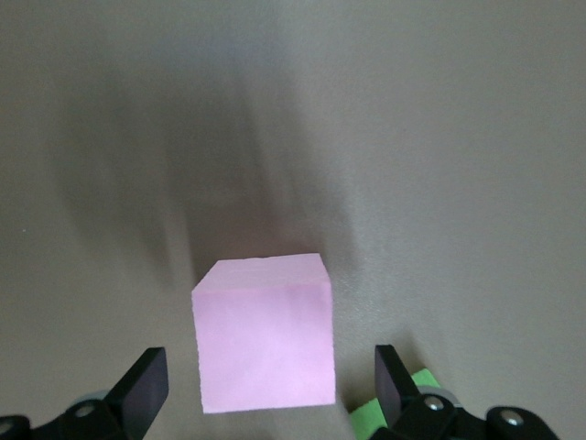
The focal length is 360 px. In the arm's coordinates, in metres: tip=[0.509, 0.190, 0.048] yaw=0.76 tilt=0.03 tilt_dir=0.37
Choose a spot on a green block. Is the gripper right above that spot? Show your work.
Green block: at (367, 419)
Where the gripper would land: (272, 350)
Gap right in the image: about 0.056 m
Gap up in the image: about -0.069 m
Image right, in the arm's axes = (cos(yaw), sin(yaw)) = (cos(0.76), sin(0.76)) = (0.725, 0.689)
Image up, in the arm's axes = (-sin(yaw), cos(yaw)) = (-0.689, 0.725)
Move = gap right * image right + gap up * image up = 0.056 * (0.725, 0.689) + (-0.069) * (-0.689, 0.725) = (0.088, -0.011) m
Goal = tip + move = (0.509, 0.190) + (0.088, -0.011) = (0.597, 0.179) m
Distance to move = sqrt(0.088^2 + (-0.011)^2) = 0.089 m
Lined up (within 0.02 m)? 0.089 >= 0.02, so no
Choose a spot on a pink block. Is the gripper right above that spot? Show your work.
Pink block: at (261, 309)
Where the gripper would land: (272, 350)
Gap right in the image: about -0.004 m
Gap up in the image: about 0.023 m
Image right, in the arm's axes = (cos(yaw), sin(yaw)) = (cos(0.76), sin(0.76)) = (0.725, 0.689)
Image up, in the arm's axes = (-sin(yaw), cos(yaw)) = (-0.689, 0.725)
Move = gap right * image right + gap up * image up = -0.004 * (0.725, 0.689) + 0.023 * (-0.689, 0.725) = (-0.019, 0.014) m
Goal = tip + move = (0.509, 0.190) + (-0.019, 0.014) = (0.490, 0.204) m
Distance to move = sqrt((-0.019)^2 + 0.014^2) = 0.024 m
Lined up (within 0.02 m)? 0.024 >= 0.02, so no
